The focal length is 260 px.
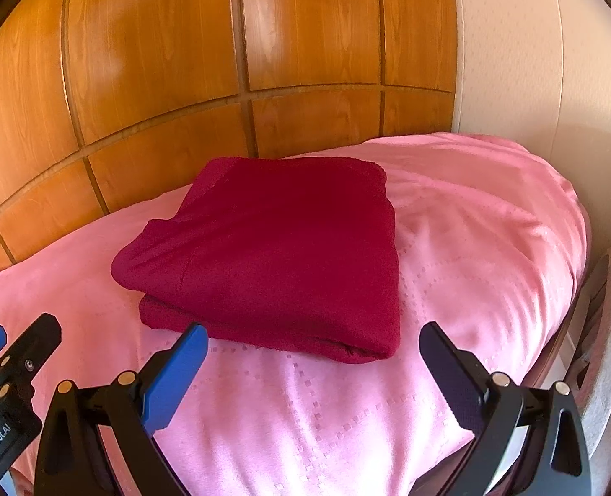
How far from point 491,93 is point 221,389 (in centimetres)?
106.9

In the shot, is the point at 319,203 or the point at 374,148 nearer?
the point at 319,203

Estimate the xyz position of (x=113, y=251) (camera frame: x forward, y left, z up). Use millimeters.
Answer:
(314, 290, -4)

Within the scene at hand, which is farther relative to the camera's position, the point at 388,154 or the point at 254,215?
the point at 388,154

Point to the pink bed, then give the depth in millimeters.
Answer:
(459,233), 270 millimeters

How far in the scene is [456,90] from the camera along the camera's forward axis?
28.53 inches

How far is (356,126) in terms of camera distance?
26.16 inches

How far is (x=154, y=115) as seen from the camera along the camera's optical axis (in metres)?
0.432

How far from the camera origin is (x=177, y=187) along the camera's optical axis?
54.0cm

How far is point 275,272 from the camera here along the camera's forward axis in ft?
0.498

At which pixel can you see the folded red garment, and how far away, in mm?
[270, 250], 161 mm

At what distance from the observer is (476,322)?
0.583 ft

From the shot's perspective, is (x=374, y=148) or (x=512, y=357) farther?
(x=374, y=148)

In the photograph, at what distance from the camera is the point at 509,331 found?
6.44 inches

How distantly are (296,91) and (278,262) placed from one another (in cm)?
54.6

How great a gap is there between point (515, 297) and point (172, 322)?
1.004 feet

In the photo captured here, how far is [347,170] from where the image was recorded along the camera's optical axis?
276 mm

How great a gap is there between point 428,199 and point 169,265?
33.3 cm

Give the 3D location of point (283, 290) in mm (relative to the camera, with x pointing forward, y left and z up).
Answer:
(147, 12, -24)
